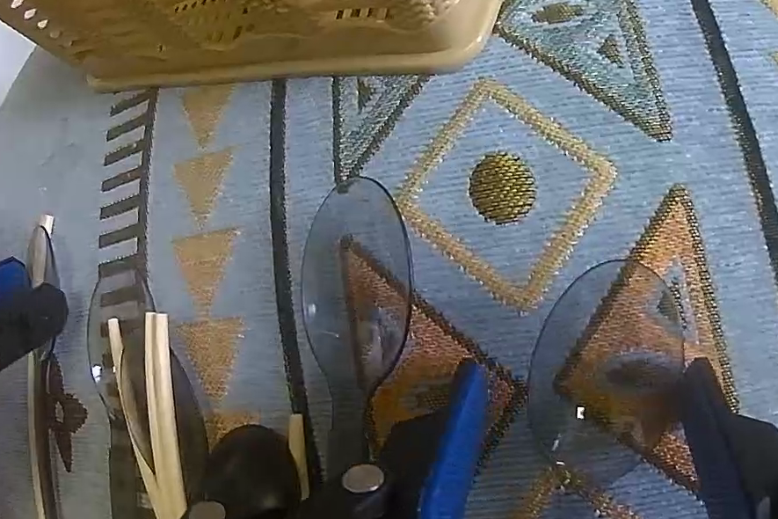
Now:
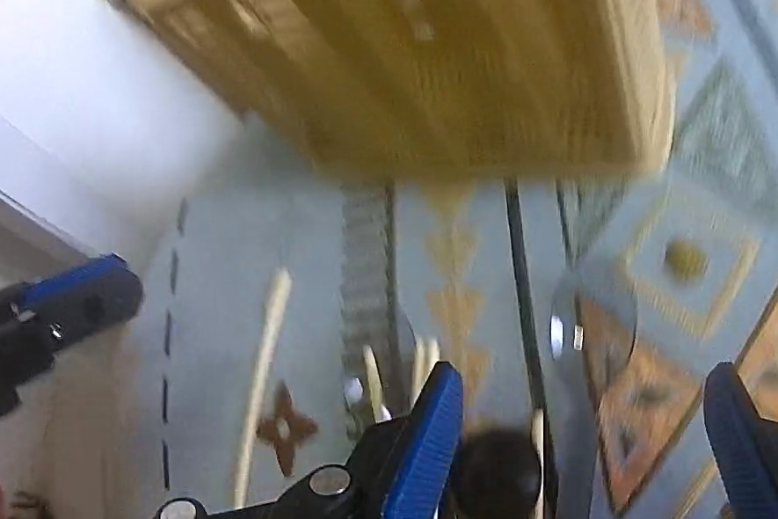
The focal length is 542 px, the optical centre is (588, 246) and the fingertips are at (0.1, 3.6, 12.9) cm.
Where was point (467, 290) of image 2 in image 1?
[215, 236]
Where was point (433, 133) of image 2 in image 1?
[158, 9]
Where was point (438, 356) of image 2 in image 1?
[169, 328]
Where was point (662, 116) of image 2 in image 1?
out of view
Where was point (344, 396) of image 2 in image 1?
[97, 376]
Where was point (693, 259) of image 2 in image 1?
[514, 188]
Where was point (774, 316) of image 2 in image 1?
[639, 273]
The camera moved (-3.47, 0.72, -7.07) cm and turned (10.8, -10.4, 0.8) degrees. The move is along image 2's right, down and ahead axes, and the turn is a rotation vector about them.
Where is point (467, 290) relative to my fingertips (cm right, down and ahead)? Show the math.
Same point in image 1: (215, 236)
Lens distortion: too large to triangulate
Depth by eye: about 22.0 cm
Right of the camera = (x - centre x) * depth / focal length = (467 - 588) * 22.0 / 542 = -4.9 cm
Down from the camera = (y - centre y) * depth / focal length = (290 - 246) * 22.0 / 542 = 1.8 cm
Offset = (right, down, depth) - fingertips = (-4.9, 1.8, 22.0) - (0.1, 3.6, 12.9) = (-5.0, -1.8, 9.1) cm
If I closed now, would that point be between the fingertips? no
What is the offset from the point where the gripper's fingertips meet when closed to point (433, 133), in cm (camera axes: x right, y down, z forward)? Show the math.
Same point in image 1: (158, 9)
Lens distortion: too large to triangulate
Depth by eye: about 21.8 cm
Right of the camera: about -6.5 cm
Down from the camera: about -4.7 cm
Offset = (right, down, depth) - fingertips = (-6.5, -4.7, 21.8) - (0.1, 3.6, 12.9) = (-6.6, -8.3, 8.9) cm
If I closed now, would that point be between the fingertips? no
